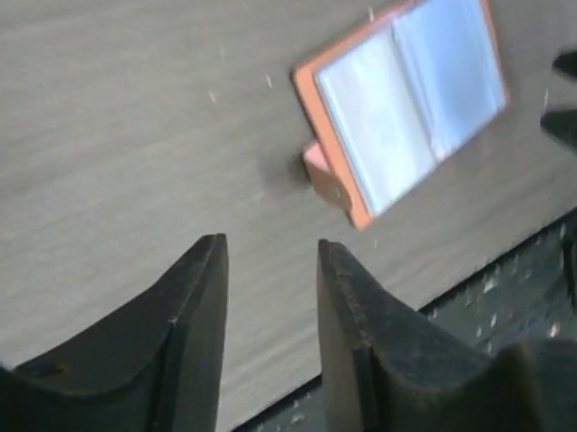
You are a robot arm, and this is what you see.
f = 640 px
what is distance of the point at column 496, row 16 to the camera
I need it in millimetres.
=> 427 mm.
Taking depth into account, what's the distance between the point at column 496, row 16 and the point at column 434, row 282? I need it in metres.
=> 0.185 m.
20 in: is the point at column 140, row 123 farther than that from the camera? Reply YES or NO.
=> NO.
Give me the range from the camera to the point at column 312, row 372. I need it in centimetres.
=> 38.0 cm.
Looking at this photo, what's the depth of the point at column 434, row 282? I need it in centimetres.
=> 43.2 cm.
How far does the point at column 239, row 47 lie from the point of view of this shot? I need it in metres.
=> 0.314 m.
